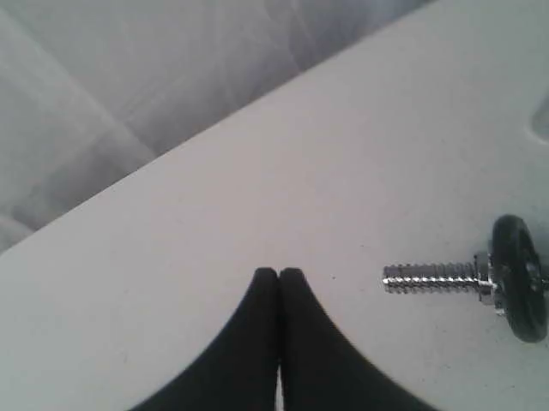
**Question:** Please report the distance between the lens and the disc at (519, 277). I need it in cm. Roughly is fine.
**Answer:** approximately 26 centimeters

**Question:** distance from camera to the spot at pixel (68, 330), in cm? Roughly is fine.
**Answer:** approximately 55 centimeters

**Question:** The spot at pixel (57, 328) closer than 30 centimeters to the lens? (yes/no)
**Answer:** no

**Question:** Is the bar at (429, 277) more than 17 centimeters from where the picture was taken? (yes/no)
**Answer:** yes

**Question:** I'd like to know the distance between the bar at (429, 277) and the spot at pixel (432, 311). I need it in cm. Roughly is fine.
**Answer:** approximately 3 centimeters

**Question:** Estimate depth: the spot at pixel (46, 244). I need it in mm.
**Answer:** approximately 694 millimeters

